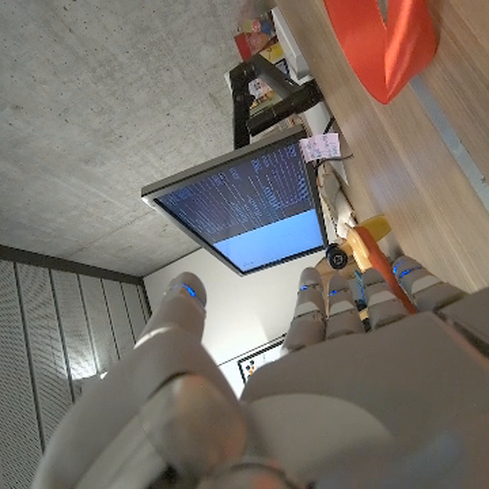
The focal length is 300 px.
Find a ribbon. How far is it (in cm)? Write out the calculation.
Pixel: (387, 48)
Endpoints: (345, 55), (432, 24)
Size in pixels = √((432 − 345)² + (55 − 24)²) = 92 px
Real size ≈ 7.2 cm
Depth = focal length × real size / size in pixels = 300 × 7.2 / 92 = 23.5 cm
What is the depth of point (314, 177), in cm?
73.0
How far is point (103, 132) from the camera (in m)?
1.258
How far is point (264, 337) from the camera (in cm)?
235.2
